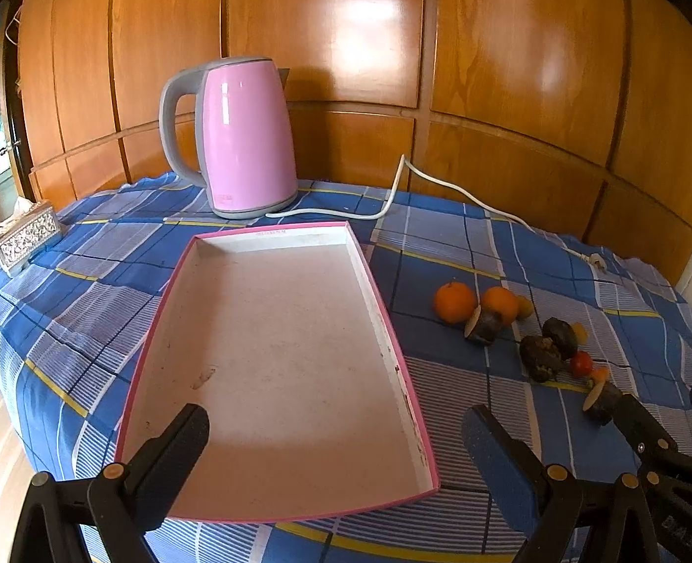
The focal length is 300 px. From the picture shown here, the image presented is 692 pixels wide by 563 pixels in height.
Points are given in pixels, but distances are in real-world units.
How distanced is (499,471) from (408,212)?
438 mm

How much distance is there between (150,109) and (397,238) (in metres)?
0.677

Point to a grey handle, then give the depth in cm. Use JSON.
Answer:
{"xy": [170, 128], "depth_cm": 33.2}

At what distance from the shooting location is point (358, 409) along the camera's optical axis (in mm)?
193

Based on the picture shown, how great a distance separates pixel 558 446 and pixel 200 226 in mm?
504

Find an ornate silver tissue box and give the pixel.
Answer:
(25, 238)

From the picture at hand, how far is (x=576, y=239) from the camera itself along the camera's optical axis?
49.0 cm

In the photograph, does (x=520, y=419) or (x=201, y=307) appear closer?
(x=520, y=419)

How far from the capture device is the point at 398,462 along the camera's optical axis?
0.532 ft

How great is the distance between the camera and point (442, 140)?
1.588ft

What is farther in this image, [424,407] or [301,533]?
[424,407]

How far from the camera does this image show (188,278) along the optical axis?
0.291 m

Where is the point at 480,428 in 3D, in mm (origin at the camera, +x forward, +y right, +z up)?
(85, 46, -48)

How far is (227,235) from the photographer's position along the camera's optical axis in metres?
0.338

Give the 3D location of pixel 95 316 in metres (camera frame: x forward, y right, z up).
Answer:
(0.256, -0.284, -0.030)

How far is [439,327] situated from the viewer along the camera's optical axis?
0.888 feet

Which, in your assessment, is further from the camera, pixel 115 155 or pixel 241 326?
pixel 115 155

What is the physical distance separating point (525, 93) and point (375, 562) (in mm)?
628

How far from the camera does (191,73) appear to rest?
30.0 centimetres
